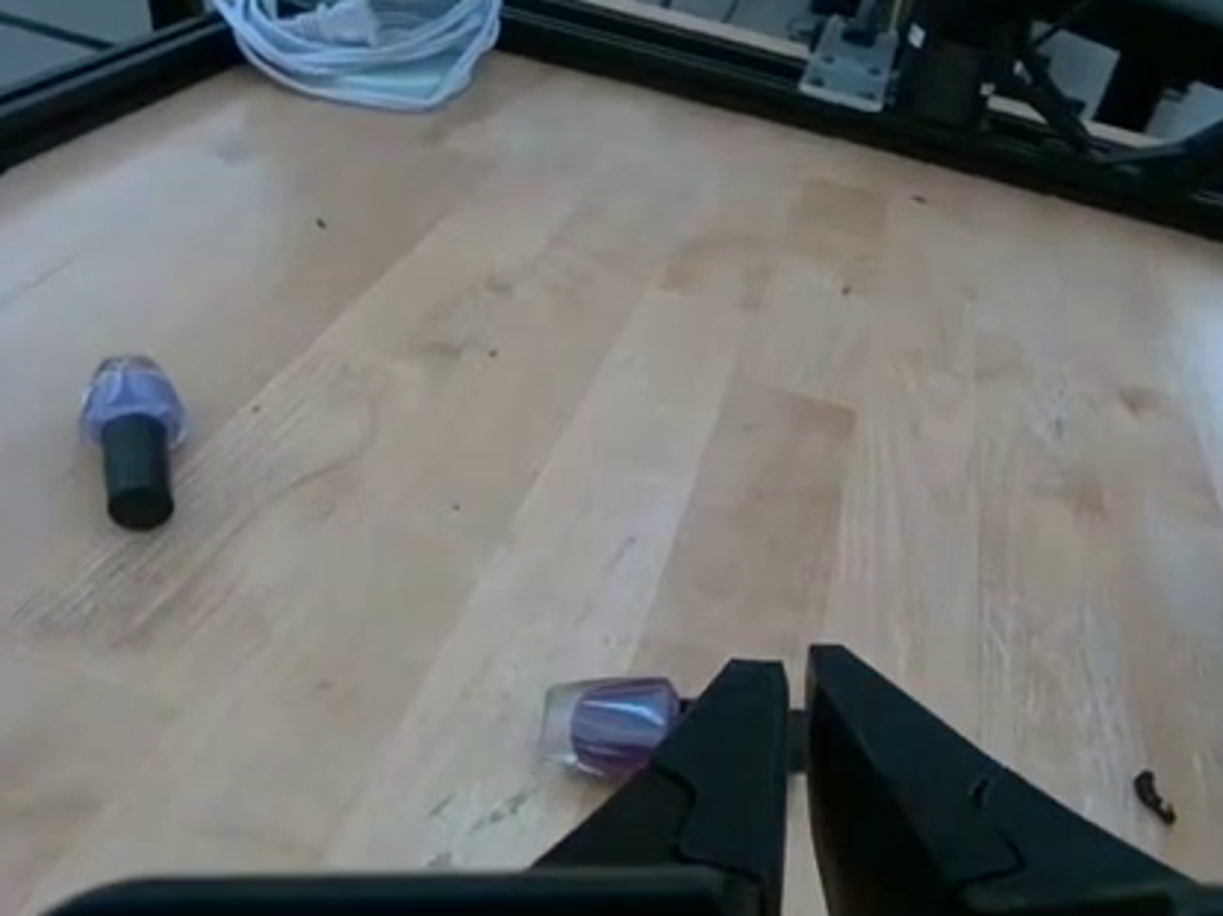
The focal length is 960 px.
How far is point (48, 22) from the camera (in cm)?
265.2
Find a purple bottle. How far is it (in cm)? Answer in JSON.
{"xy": [623, 726], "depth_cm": 21.8}
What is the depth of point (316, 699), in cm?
22.5
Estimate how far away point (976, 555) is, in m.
0.308
